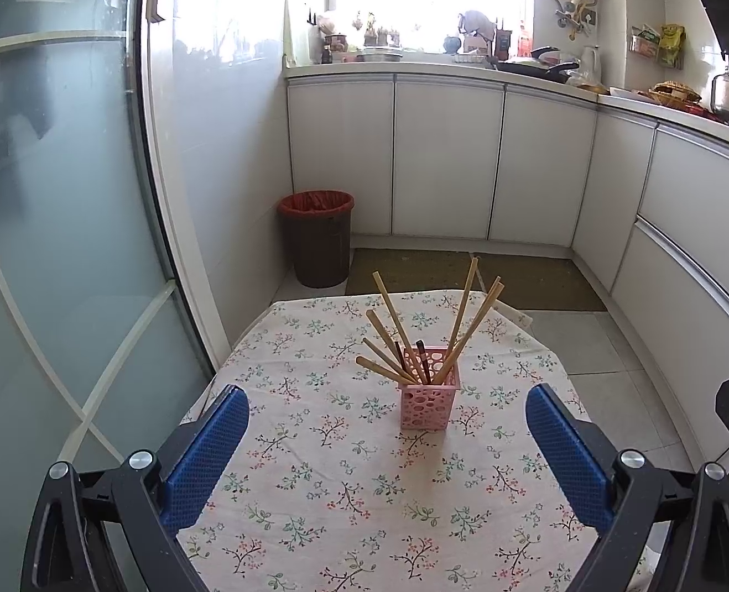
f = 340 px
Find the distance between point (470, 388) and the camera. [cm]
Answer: About 51.7 centimeters from the camera.
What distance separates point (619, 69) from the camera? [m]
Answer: Roughly 1.007 meters.
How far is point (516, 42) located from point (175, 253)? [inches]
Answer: Around 71.8 inches, point to point.
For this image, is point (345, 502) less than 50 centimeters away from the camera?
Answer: Yes.
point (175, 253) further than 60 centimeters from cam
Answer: No.
